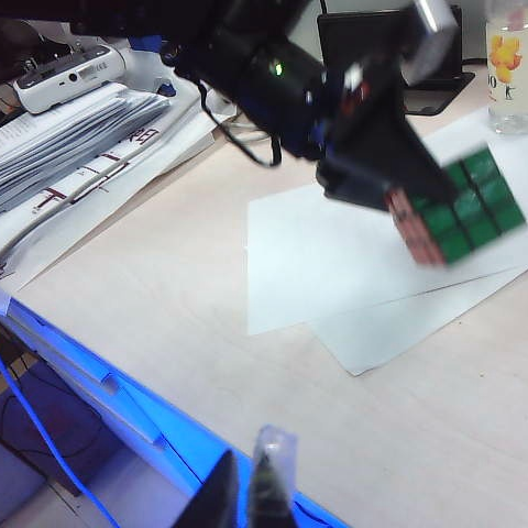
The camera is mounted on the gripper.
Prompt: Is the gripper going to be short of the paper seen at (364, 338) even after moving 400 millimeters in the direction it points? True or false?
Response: False.

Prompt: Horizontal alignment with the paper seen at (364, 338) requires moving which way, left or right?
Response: Right.

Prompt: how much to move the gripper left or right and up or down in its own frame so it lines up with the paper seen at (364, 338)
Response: Right: 60 millimeters, then down: 168 millimeters.

